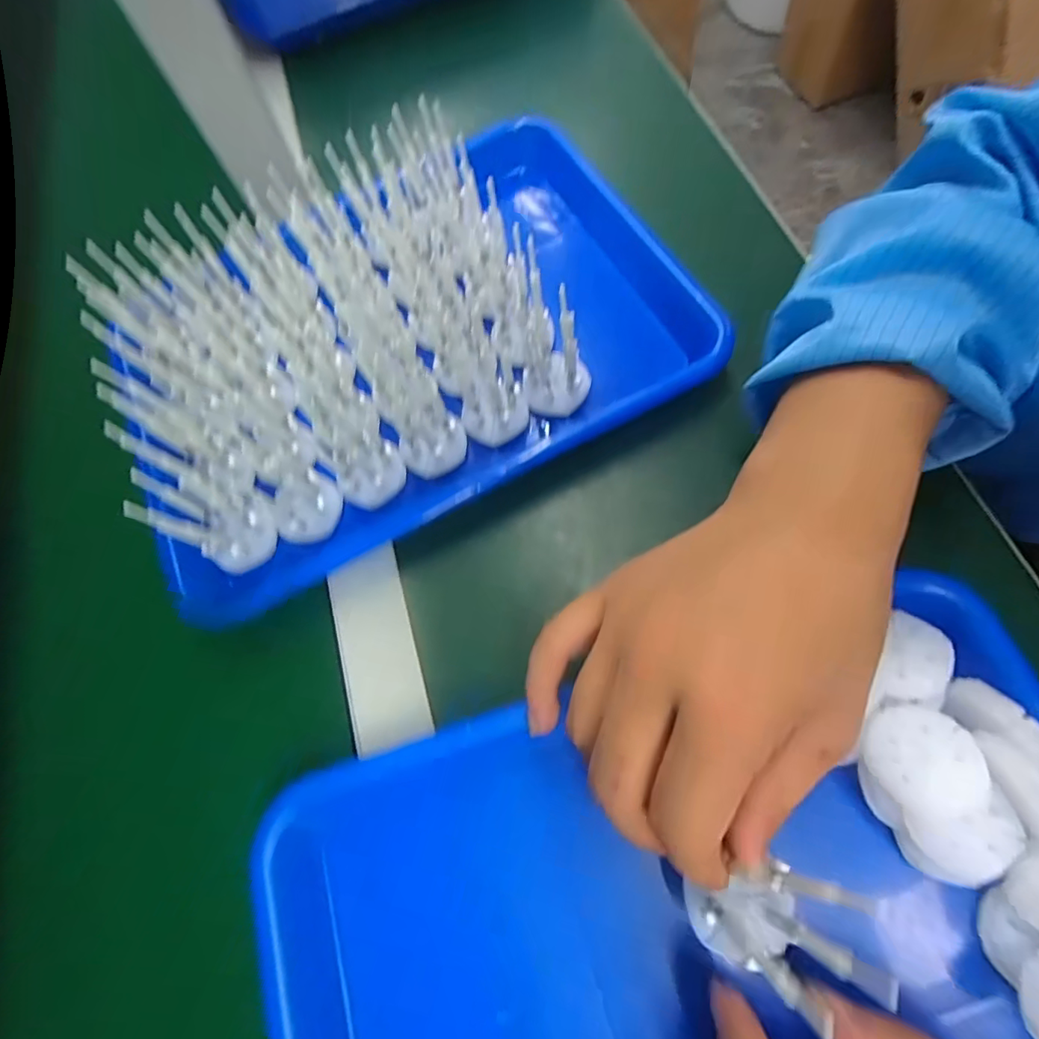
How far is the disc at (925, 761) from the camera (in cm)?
20.7
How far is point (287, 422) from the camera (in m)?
0.28
